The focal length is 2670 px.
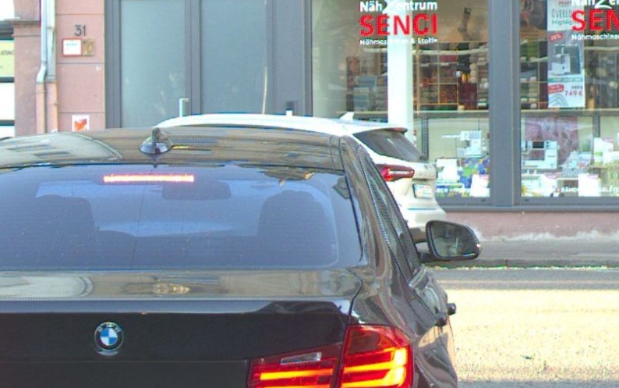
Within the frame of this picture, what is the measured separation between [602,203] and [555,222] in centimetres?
55

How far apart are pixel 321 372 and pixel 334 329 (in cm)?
11

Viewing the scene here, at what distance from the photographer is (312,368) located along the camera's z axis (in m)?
6.78

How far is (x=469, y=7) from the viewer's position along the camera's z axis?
32327 mm

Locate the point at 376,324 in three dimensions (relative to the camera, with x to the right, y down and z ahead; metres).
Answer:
(0.18, 0.33, 6.92)

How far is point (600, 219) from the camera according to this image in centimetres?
2824

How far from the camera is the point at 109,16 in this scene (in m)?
30.3

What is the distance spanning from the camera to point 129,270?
22.7 ft

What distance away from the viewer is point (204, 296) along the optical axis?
6.86 meters

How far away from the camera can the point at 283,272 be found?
697 centimetres

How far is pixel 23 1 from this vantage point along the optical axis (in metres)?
31.0

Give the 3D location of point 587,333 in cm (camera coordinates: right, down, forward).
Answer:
(167, 83, 1601)

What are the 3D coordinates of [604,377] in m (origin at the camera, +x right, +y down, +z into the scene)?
(1.50, 0.93, 13.58)

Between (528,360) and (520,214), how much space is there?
14.1m

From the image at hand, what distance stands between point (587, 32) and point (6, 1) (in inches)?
269

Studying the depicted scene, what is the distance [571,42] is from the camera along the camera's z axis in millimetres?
28983

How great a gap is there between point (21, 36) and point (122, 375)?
24.4m

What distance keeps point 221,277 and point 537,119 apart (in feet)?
71.1
